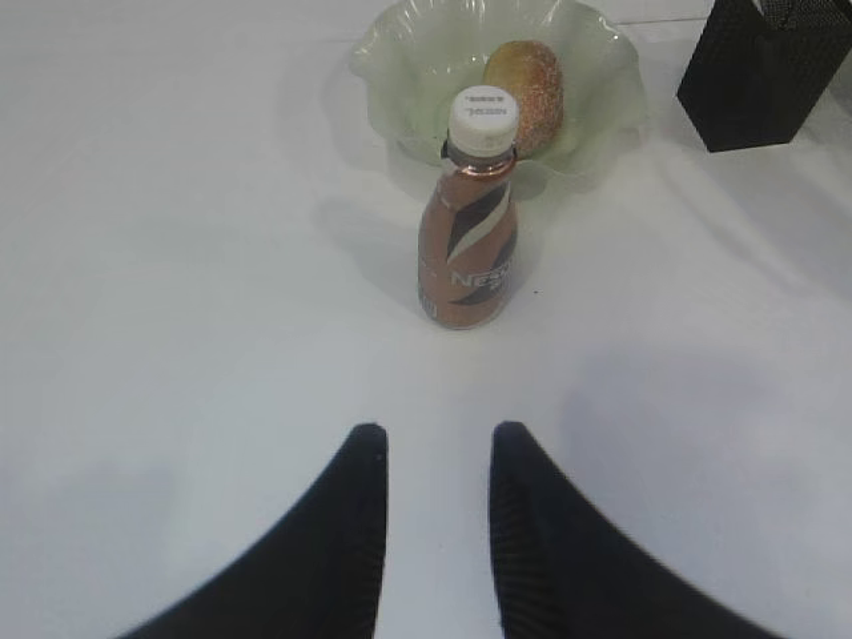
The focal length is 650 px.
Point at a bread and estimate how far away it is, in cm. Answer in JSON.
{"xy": [526, 80], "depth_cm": 47.1}
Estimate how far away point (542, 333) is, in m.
0.428
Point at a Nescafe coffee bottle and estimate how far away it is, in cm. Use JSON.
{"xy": [470, 253], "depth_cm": 35.8}
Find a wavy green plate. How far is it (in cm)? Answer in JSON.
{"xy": [388, 67], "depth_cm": 50.3}
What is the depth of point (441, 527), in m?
0.359
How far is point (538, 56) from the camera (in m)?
0.483
